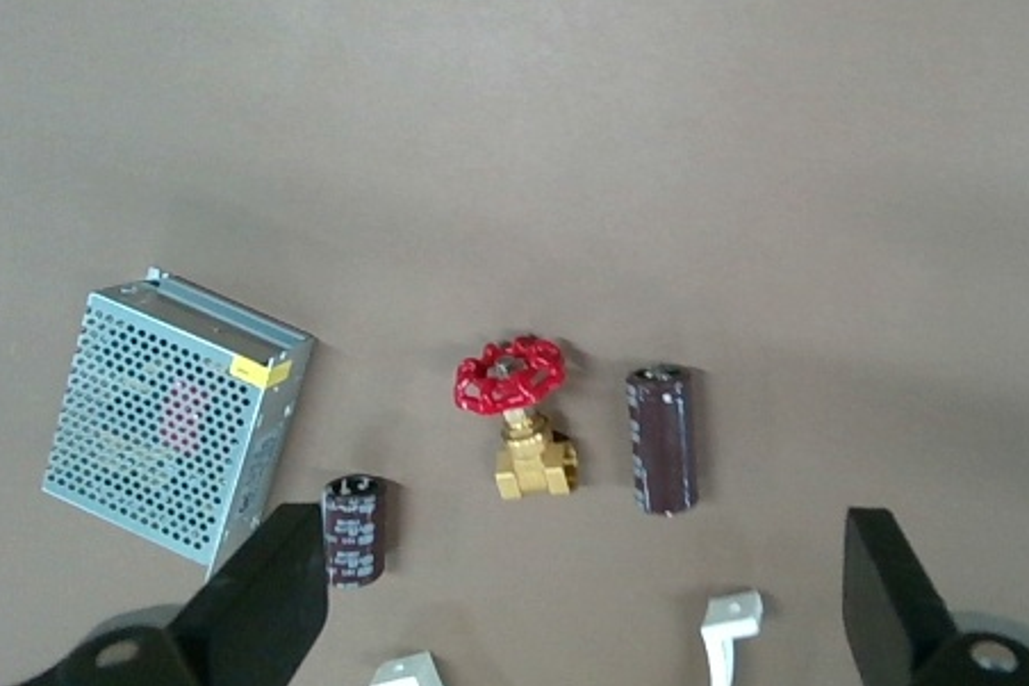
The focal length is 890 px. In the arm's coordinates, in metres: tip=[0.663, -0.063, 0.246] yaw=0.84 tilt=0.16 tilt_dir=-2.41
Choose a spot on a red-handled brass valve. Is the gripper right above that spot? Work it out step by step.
Red-handled brass valve: at (513, 372)
Going straight down, the gripper lands at: (701, 315)
Offset right in the image ≈ -0.080 m
Offset up in the image ≈ -0.020 m
Image right, in the arm's axes = (cos(yaw), sin(yaw)) = (cos(0.84), sin(0.84)) = (0.667, 0.745)
Image up, in the arm's axes = (-sin(yaw), cos(yaw)) = (-0.745, 0.667)
Move = offset right · image right + offset up · image up = -0.080 · (0.667, 0.745) + (-0.020) · (-0.745, 0.667) = (-0.038, -0.073) m
New position = tip + move = (0.663, -0.063) + (-0.038, -0.073) = (0.625, -0.136) m
Length of the move = √((-0.038)² + (-0.073)²) = 0.082 m
Lined up (within 0.02 m)? 0.082 ≥ 0.02, so no
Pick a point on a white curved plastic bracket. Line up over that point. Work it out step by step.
White curved plastic bracket: at (731, 621)
Going straight down, the gripper lands at: (701, 315)
Offset right in the image ≈ 0.013 m
Offset up in the image ≈ -0.136 m
Image right, in the arm's axes = (cos(yaw), sin(yaw)) = (cos(0.84), sin(0.84)) = (0.667, 0.745)
Image up, in the arm's axes = (-sin(yaw), cos(yaw)) = (-0.745, 0.667)
Move = offset right · image right + offset up · image up = 0.013 · (0.667, 0.745) + (-0.136) · (-0.745, 0.667) = (0.110, -0.081) m
New position = tip + move = (0.663, -0.063) + (0.110, -0.081) = (0.773, -0.144) m
Length of the move = √(0.110² + (-0.081)²) = 0.137 m
Lined up before the move (within 0.02 m)? 0.137 ≥ 0.02, so no
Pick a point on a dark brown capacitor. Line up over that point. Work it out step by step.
Dark brown capacitor: at (661, 411)
Going straight down, the gripper lands at: (701, 315)
Offset right in the image ≈ -0.016 m
Offset up in the image ≈ -0.039 m
Image right, in the arm's axes = (cos(yaw), sin(yaw)) = (cos(0.84), sin(0.84)) = (0.667, 0.745)
Image up, in the arm's axes = (-sin(yaw), cos(yaw)) = (-0.745, 0.667)
Move = offset right · image right + offset up · image up = -0.016 · (0.667, 0.745) + (-0.039) · (-0.745, 0.667) = (0.018, -0.038) m
New position = tip + move = (0.663, -0.063) + (0.018, -0.038) = (0.681, -0.101) m
Length of the move = √(0.018² + (-0.038)²) = 0.042 m
Lined up before the move (within 0.02 m)? 0.042 ≥ 0.02, so no
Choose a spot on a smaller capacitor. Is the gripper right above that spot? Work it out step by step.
Smaller capacitor: at (351, 502)
Going straight down, the gripper lands at: (701, 315)
Offset right in the image ≈ -0.167 m
Offset up in the image ≈ -0.088 m
Image right, in the arm's axes = (cos(yaw), sin(yaw)) = (cos(0.84), sin(0.84)) = (0.667, 0.745)
Image up, in the arm's axes = (-sin(yaw), cos(yaw)) = (-0.745, 0.667)
Move = offset right · image right + offset up · image up = -0.167 · (0.667, 0.745) + (-0.088) · (-0.745, 0.667) = (-0.046, -0.183) m
New position = tip + move = (0.663, -0.063) + (-0.046, -0.183) = (0.617, -0.246) m
Length of the move = √((-0.046)² + (-0.183)²) = 0.189 m
Lined up (within 0.02 m)? 0.189 ≥ 0.02, so no
